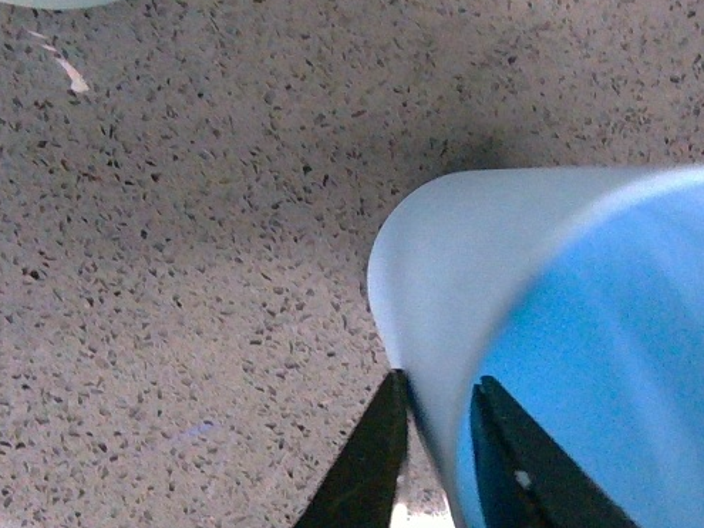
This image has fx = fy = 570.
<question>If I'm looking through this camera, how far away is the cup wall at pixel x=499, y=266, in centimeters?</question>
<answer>The depth is 8.3 cm.</answer>
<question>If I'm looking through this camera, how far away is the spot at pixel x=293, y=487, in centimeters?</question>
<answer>The depth is 16.7 cm.</answer>
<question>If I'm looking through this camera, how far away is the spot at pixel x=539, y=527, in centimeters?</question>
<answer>The depth is 6.6 cm.</answer>
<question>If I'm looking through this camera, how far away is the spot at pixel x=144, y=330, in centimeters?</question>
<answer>The depth is 16.1 cm.</answer>
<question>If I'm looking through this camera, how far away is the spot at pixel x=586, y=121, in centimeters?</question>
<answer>The depth is 17.4 cm.</answer>
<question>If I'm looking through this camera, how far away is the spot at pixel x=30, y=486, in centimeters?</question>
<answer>The depth is 15.9 cm.</answer>
